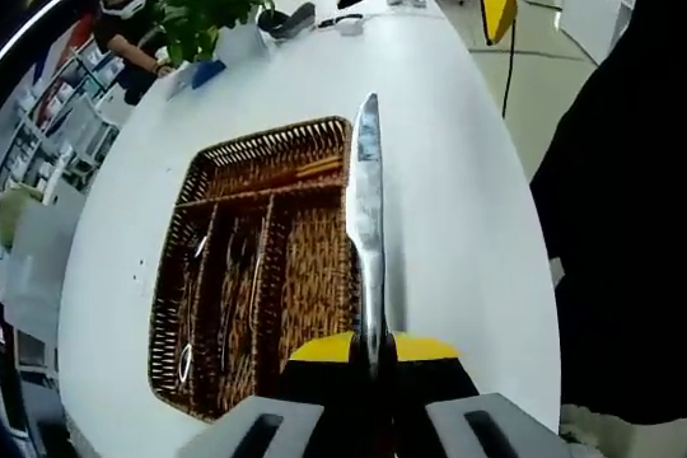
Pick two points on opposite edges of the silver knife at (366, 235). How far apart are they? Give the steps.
True span ~ 1.6 cm
Edges: (349, 236), (382, 235)
Span in the image = sqrt((382 - 349)**2 + (236 - 235)**2) = 33 px
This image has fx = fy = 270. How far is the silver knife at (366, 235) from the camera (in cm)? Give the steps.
Depth = focal length * true span / span in the image = 270 * 1.6 / 33 = 13.1 cm
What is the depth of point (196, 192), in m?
0.348
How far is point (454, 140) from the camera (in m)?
0.316
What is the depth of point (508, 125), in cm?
115.0
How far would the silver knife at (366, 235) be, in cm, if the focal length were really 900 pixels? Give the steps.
Depth = focal length * true span / span in the image = 900 * 1.6 / 33 = 43.6 cm
